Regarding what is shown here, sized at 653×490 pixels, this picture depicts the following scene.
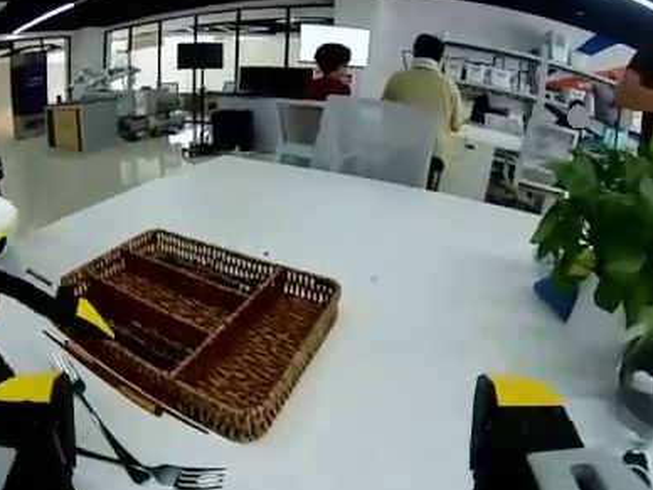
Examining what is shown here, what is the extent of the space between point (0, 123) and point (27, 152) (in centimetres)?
122.2

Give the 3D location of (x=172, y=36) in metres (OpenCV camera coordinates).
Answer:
(-2.607, -3.703, 5.062)

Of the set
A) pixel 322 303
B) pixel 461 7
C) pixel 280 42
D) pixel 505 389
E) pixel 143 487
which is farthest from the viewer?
pixel 280 42

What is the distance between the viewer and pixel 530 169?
2.377 meters

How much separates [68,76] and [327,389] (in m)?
7.388

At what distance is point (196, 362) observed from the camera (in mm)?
348

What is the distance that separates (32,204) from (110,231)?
3.063 metres

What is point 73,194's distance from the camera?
2.881 m

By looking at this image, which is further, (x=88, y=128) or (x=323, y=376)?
(x=88, y=128)

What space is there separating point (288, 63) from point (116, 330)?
229.35 inches

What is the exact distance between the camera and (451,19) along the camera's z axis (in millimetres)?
4155

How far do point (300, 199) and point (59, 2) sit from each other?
6271mm

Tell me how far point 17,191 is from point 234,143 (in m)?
2.890

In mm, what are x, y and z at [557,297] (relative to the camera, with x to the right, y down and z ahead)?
(431, 101, 552)

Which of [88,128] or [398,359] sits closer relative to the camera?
[398,359]

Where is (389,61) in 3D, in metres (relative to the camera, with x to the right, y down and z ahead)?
(1.013, -2.653, 4.691)

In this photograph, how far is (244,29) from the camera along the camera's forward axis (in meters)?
5.188

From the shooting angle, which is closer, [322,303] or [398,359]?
[398,359]

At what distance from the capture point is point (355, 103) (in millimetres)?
1275

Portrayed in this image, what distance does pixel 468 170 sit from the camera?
2.728 m

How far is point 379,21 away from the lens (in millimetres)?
4505

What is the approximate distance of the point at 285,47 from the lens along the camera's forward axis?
5234 mm

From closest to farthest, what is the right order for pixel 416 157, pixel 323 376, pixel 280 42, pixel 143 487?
pixel 143 487 < pixel 323 376 < pixel 416 157 < pixel 280 42
